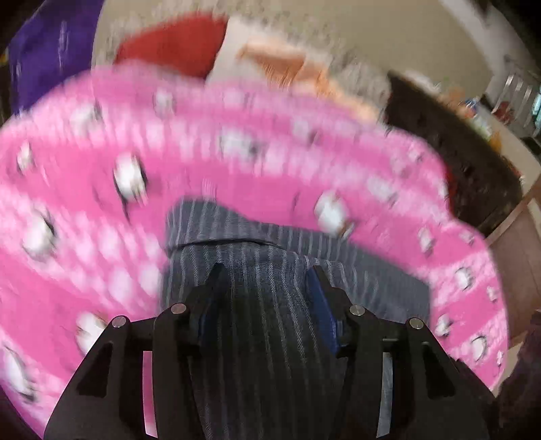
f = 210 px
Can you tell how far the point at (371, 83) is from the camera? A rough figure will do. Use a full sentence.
The camera's distance to the point at (371, 83) comes out to 686 millimetres.

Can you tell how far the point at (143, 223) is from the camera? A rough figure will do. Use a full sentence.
The camera's distance to the point at (143, 223) comes out to 152 millimetres.

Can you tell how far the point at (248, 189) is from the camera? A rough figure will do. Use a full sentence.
The camera's distance to the point at (248, 189) comes out to 184 millimetres.

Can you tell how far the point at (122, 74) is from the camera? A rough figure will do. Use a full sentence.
The camera's distance to the point at (122, 74) comes out to 211 millimetres.

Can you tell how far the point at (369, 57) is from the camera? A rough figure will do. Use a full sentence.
The camera's distance to the point at (369, 57) comes out to 778 millimetres.

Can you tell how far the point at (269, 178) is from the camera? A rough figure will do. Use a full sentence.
The camera's distance to the point at (269, 178) comes out to 190 millimetres.

